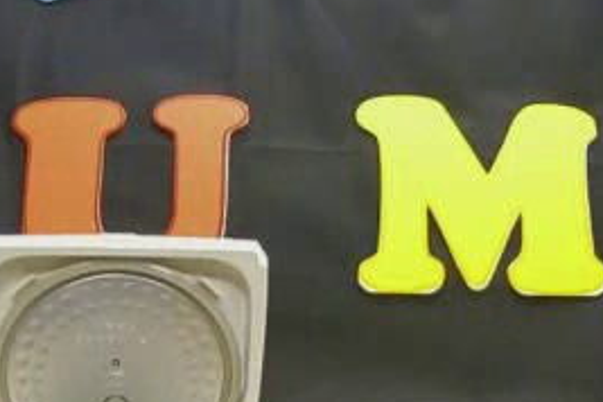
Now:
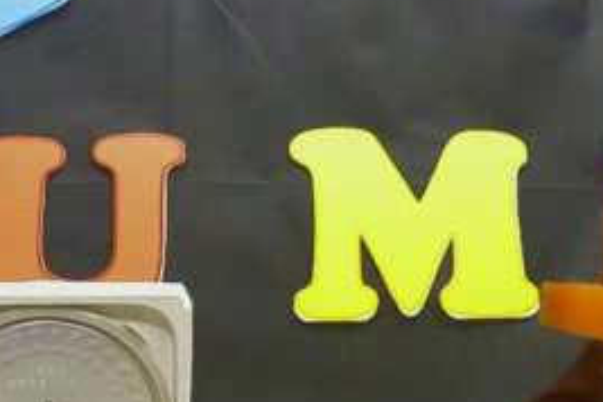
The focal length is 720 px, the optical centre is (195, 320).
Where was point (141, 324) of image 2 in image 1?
[214, 279]
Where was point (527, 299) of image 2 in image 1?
[595, 276]
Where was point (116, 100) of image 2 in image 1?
[178, 63]
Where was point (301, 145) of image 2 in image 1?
[368, 112]
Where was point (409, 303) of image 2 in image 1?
[477, 277]
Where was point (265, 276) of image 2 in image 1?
[330, 245]
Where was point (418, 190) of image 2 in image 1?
[487, 162]
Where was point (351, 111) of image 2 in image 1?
[418, 80]
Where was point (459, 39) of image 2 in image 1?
[527, 13]
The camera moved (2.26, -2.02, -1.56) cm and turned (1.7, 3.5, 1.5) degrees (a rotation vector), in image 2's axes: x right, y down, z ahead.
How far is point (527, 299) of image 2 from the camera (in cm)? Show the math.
Match in image 1: (595, 276)
Lens distortion: too large to triangulate
Estimated depth ≈ 87.1 cm
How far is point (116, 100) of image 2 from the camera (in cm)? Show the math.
Match in image 1: (178, 63)
Lens distortion: too large to triangulate
Estimated depth ≈ 92.3 cm
